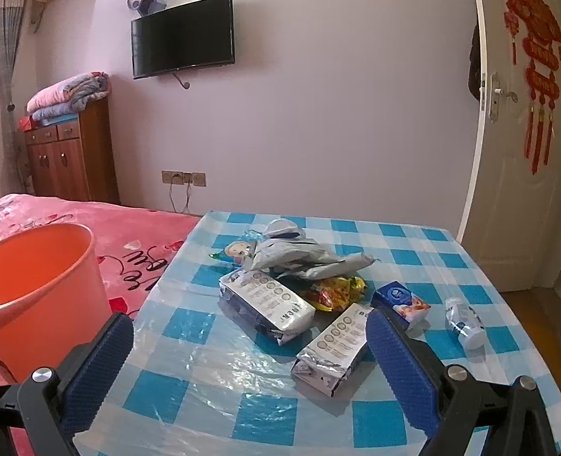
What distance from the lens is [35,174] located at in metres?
1.839

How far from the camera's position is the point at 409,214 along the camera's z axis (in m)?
1.585

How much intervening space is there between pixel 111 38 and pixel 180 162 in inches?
44.34

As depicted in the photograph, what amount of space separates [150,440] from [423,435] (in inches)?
10.30

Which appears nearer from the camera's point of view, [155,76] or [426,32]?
[426,32]

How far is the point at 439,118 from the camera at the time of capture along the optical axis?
1.320 meters

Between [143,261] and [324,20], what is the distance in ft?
4.721

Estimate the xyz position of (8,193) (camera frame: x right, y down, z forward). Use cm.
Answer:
(-244.4, -32.7, 176.3)

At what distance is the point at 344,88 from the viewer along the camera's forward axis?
1.384m

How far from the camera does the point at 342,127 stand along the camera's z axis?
58.19 inches

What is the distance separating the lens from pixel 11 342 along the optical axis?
0.158 m

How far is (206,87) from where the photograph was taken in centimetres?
154.8

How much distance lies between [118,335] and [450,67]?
171.7 centimetres

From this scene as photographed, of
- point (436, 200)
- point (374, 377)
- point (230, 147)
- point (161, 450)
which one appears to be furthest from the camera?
point (230, 147)

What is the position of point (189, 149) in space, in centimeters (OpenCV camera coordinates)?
(-57.0, -50.3, 174.9)

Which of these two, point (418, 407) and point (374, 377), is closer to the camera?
point (418, 407)

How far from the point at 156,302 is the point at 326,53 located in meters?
1.460

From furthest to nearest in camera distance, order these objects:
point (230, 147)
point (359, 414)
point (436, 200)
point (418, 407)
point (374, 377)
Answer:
point (230, 147)
point (436, 200)
point (374, 377)
point (359, 414)
point (418, 407)

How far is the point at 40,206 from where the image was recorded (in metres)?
0.960

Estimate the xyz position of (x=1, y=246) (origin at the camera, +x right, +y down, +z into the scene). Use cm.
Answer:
(-38.0, 2.4, 26.0)

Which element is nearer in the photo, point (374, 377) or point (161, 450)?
point (161, 450)

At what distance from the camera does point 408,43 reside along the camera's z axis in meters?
1.190

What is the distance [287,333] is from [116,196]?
2186 mm
